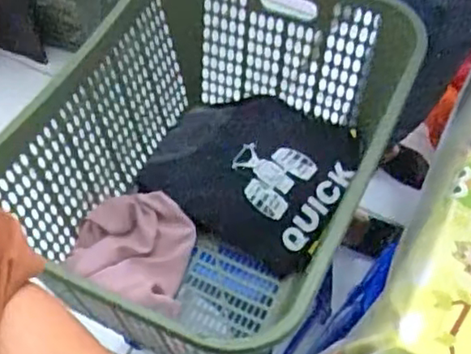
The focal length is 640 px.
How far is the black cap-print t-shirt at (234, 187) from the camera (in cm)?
102.3
